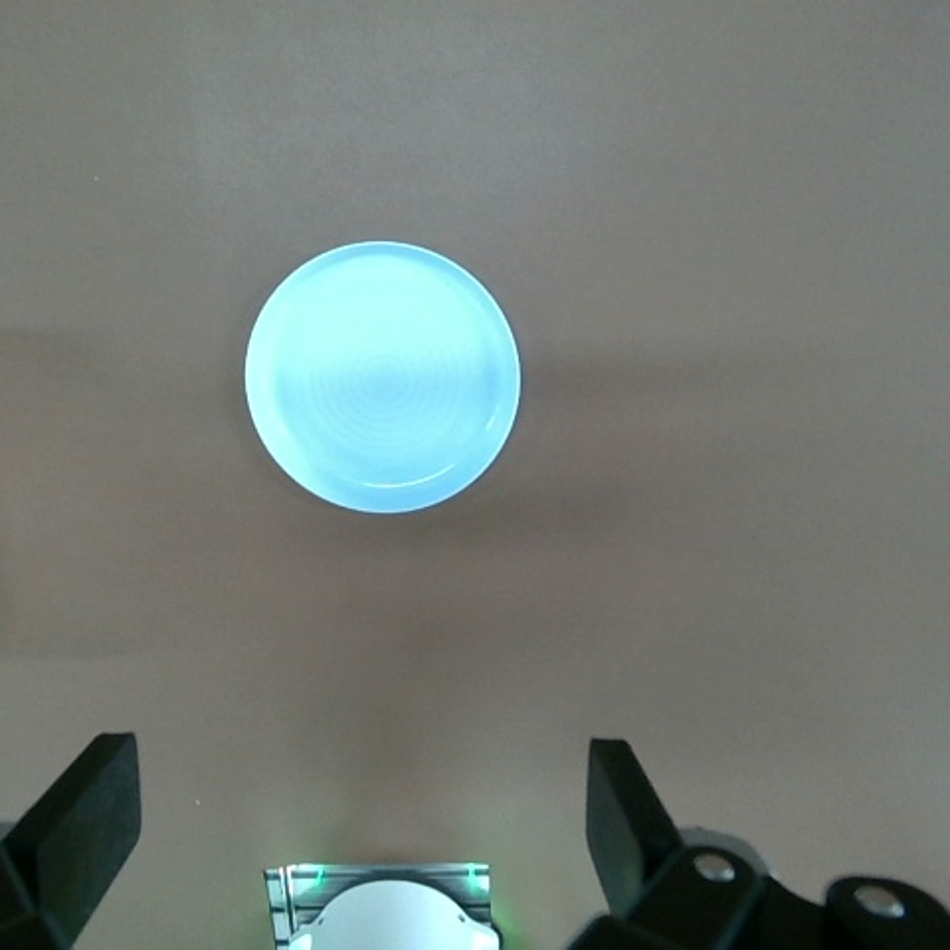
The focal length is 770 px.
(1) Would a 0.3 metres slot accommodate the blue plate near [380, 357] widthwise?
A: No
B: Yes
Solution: B
